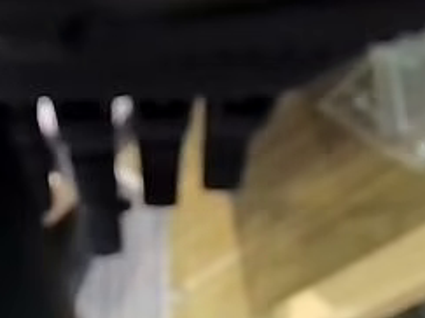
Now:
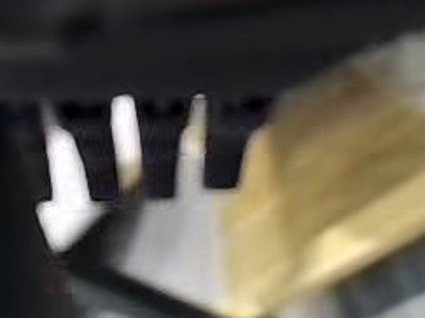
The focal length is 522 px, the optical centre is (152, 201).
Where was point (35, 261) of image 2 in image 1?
on the gripper
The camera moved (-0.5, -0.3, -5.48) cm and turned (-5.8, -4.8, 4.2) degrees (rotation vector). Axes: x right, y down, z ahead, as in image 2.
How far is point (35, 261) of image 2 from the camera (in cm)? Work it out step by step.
Same point in image 1: it moves with the camera, so can't triangulate
Depth ≈ 8.0 cm
